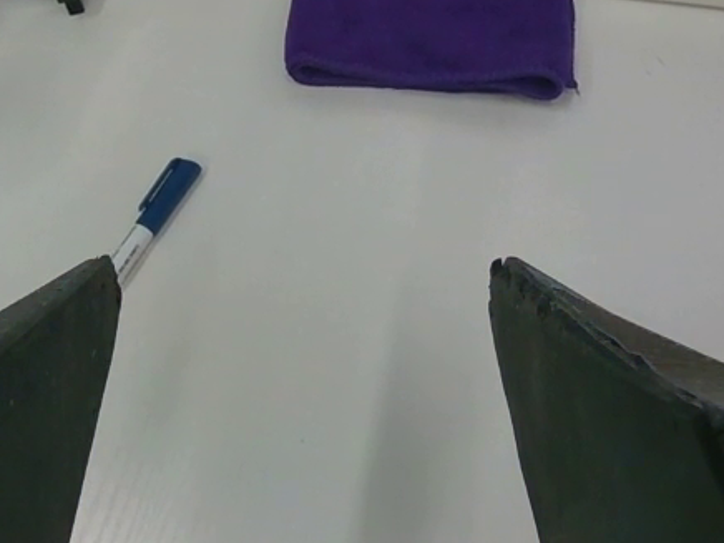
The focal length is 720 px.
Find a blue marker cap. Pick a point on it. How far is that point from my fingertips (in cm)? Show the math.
Where the fingertips would meet: at (300, 271), depth ≈ 15.0 cm
Blue marker cap: at (173, 186), depth ≈ 33.8 cm
Forward = object depth - fingertip depth = 33.8 - 15.0 = 18.8 cm
Right of the fingertips ≈ -6.2 cm
Down from the fingertips ≈ -1.8 cm
Distance = √(forward² + right² + down²) = √(18.8² + (-6.2)² + (-1.8)²) = 19.9 cm
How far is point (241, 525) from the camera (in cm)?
26.8
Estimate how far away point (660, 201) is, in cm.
33.1
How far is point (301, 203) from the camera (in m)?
0.339
